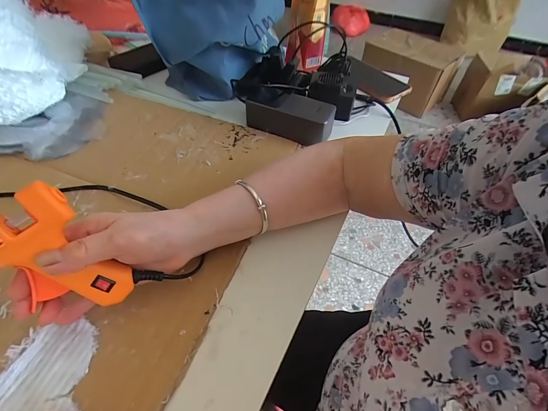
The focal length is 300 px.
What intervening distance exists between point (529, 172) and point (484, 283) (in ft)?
0.26

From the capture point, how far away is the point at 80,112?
0.52m

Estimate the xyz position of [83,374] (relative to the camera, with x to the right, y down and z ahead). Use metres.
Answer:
(-0.155, 0.137, 0.242)

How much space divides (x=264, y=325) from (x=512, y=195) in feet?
0.73

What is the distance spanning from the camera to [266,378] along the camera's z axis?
254 mm

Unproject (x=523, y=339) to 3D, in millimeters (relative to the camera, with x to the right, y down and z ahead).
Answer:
(142, 76, 169)

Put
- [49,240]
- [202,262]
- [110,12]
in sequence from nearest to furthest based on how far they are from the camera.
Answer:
1. [49,240]
2. [202,262]
3. [110,12]

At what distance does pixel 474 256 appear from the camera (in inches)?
8.08

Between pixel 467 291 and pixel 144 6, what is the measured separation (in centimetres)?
48.5

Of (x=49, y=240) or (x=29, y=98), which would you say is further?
(x=29, y=98)

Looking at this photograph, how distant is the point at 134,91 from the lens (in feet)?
1.77

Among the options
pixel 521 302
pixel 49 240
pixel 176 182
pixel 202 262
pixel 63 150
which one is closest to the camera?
pixel 521 302

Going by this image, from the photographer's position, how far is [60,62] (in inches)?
19.34

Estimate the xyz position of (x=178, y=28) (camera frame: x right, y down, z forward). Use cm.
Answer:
(-13.5, -25.1, 42.2)

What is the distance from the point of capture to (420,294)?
236 mm

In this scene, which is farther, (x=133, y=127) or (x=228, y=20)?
(x=133, y=127)

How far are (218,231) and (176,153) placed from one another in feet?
0.66

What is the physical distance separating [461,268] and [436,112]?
2.13 m

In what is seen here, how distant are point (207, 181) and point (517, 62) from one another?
237.6 centimetres

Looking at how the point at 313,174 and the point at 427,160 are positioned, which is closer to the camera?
the point at 427,160

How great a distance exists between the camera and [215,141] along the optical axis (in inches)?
17.44

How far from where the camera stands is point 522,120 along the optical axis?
21.7cm

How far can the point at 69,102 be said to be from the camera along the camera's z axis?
50.8cm
